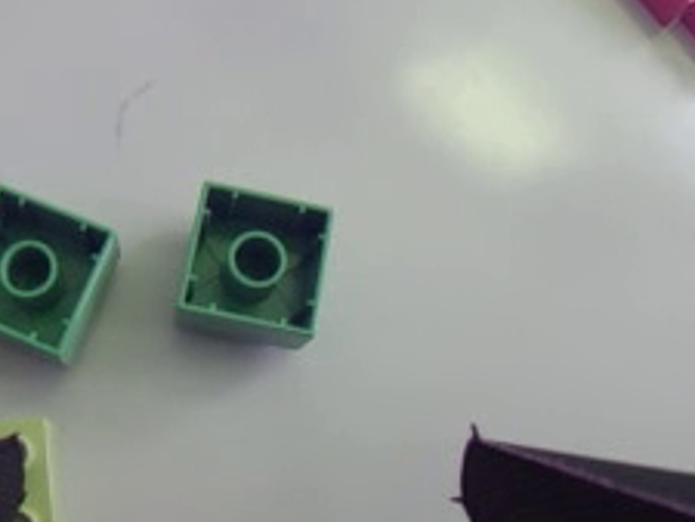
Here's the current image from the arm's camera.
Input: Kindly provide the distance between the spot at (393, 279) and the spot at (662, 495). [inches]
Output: 4.9
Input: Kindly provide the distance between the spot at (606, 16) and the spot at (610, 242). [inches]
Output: 3.7
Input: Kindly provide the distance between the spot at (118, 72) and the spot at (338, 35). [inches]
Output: 2.7
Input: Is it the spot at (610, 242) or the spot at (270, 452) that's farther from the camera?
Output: spot at (610, 242)
